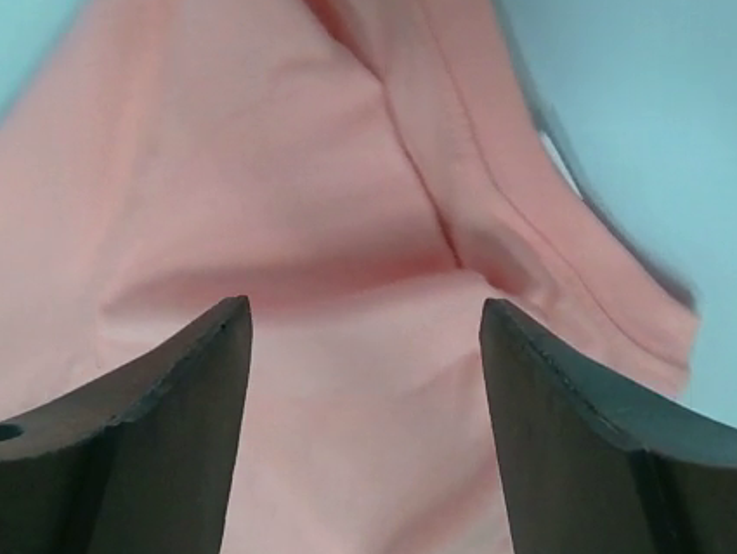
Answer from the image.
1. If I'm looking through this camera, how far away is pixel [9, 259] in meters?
0.332 m.
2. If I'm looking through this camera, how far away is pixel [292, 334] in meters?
0.298 m.
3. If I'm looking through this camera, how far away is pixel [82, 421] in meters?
0.083 m.
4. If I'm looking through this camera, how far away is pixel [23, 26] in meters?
0.260 m.
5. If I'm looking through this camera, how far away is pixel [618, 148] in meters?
0.210 m.
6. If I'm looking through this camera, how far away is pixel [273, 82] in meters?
0.233 m.
